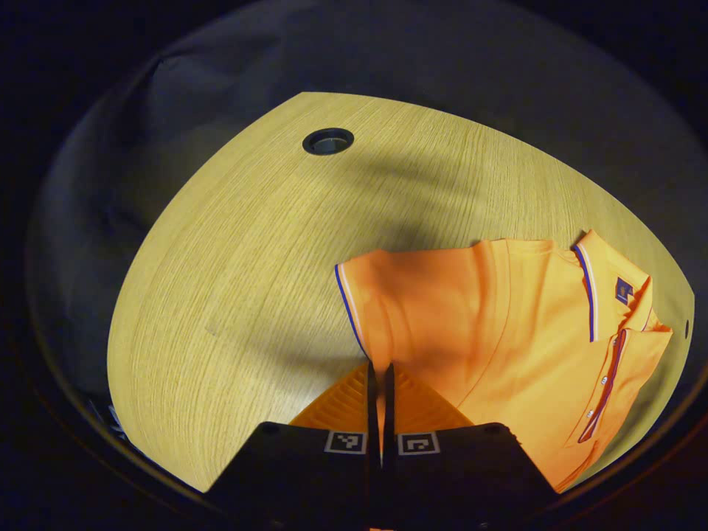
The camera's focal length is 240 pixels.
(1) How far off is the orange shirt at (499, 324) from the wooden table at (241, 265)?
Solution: about 0.207 m
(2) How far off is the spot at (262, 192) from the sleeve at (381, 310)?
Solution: about 0.166 m
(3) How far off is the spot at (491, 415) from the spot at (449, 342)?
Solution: about 0.078 m
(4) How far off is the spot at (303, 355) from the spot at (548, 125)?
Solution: about 0.384 m
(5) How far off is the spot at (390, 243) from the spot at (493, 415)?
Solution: about 0.171 m
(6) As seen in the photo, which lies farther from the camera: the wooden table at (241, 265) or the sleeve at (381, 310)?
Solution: the wooden table
